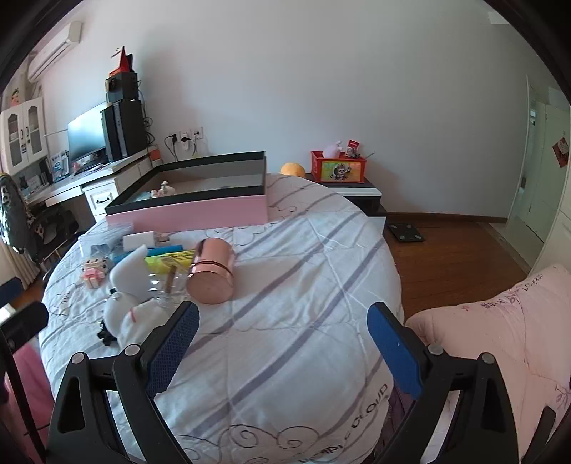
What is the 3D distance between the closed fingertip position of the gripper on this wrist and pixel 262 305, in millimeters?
71

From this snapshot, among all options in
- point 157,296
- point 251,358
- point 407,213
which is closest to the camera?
point 251,358

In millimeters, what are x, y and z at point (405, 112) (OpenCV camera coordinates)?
(909, -969, 1212)

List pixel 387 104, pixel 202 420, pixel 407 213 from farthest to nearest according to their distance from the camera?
pixel 407 213 > pixel 387 104 > pixel 202 420

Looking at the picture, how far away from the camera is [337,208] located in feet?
1.128

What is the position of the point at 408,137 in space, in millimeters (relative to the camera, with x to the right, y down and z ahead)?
(959, -808, 1322)

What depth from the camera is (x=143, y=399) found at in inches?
1.70

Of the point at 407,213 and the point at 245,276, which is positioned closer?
the point at 245,276

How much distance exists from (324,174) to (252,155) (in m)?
0.903

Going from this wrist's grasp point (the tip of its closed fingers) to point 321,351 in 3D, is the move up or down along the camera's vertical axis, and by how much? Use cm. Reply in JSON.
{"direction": "down", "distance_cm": 4.6}

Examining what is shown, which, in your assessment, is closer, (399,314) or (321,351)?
(321,351)

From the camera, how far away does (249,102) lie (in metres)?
1.194

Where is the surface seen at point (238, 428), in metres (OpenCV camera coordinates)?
(-0.028, 0.121, 0.105)

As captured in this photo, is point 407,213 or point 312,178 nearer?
point 312,178

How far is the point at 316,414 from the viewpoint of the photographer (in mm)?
116

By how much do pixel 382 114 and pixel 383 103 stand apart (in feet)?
0.284

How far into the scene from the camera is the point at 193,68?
100.9 centimetres

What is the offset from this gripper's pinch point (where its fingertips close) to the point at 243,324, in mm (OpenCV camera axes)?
(-33, 32, 49)

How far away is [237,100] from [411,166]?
4.524ft

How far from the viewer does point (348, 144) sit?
53.42 inches

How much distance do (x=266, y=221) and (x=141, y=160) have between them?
1.292 m

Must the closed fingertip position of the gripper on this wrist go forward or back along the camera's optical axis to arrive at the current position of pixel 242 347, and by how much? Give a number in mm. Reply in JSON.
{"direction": "forward", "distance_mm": 30}

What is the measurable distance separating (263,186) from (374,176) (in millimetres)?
1490

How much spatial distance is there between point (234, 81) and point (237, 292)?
4.696ft

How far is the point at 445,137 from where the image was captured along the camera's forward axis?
1284 mm

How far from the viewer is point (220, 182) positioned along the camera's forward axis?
466 mm

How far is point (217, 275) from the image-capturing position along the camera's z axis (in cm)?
18.5
